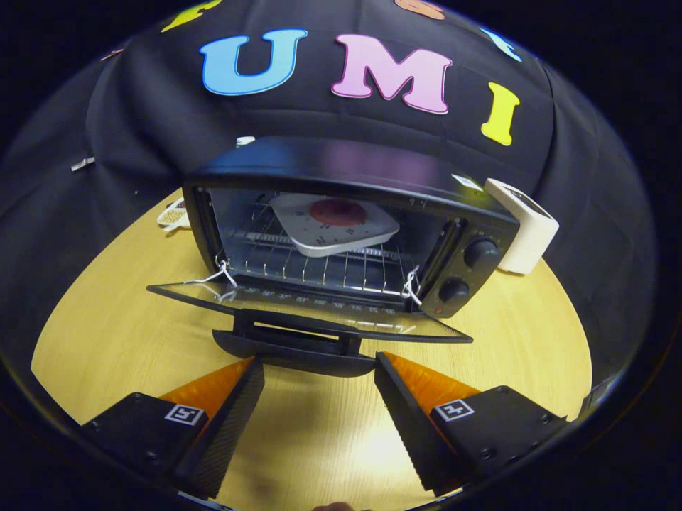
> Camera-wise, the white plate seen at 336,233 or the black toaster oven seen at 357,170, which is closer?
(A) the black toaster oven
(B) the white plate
A
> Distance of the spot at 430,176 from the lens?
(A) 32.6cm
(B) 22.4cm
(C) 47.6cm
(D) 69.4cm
B
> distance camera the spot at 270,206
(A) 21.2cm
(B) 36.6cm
B
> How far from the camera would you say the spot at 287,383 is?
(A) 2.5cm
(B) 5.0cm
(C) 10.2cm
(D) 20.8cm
D
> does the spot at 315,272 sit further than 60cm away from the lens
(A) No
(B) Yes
A
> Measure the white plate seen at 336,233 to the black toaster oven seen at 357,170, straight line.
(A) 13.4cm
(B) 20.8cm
A
